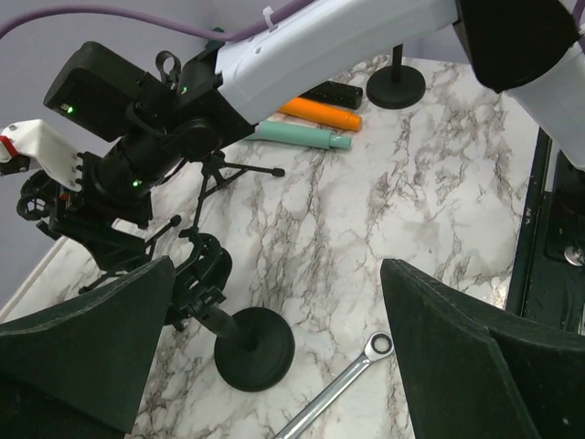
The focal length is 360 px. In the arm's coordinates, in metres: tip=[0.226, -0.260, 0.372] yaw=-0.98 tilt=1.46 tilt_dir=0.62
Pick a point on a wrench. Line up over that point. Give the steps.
Wrench: pixel (375, 352)
Spot straight below the gripper: (345, 394)
Error right in the image ≈ 0.041 m
Error up in the image ≈ 0.046 m
Image right, in the arm's axes = (cos(yaw), sin(yaw)) = (cos(-0.98), sin(-0.98)) = (0.557, -0.830)
Image up, in the arm's axes = (-sin(yaw), cos(yaw)) = (0.830, 0.557)
Move = error right · image right + error up · image up = 0.041 · (0.557, -0.830) + 0.046 · (0.830, 0.557) = (0.061, -0.008) m
Target = tip + move = (0.226, -0.260) + (0.061, -0.008) = (0.287, -0.268) m
Distance to move = √(0.061² + (-0.008)²) = 0.062 m
Already lined up (within 0.02 m)? 0.062 ≥ 0.02, so no
